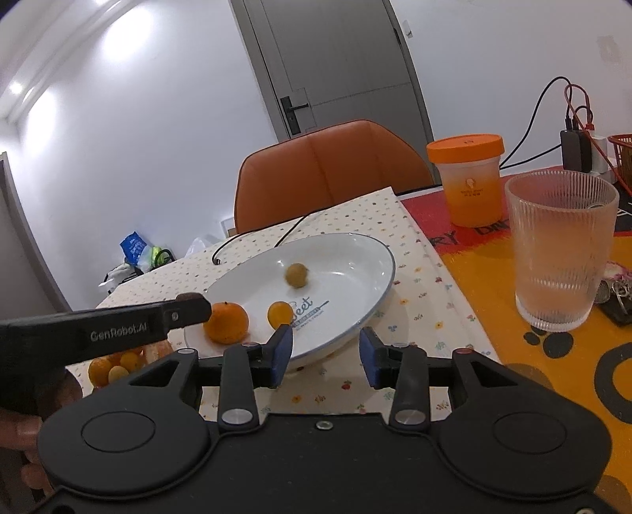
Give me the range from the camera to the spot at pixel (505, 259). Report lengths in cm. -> Approx. 25.7 centimeters
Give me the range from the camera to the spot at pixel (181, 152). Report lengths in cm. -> Approx. 161.1 centimeters
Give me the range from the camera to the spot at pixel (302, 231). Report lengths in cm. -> Approx. 49.6 centimeters
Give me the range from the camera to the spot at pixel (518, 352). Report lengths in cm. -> Approx. 16.2 centimeters
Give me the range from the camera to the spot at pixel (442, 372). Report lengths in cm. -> Approx. 8.4 centimeters
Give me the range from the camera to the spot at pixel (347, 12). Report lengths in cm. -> Approx. 124.4 centimeters
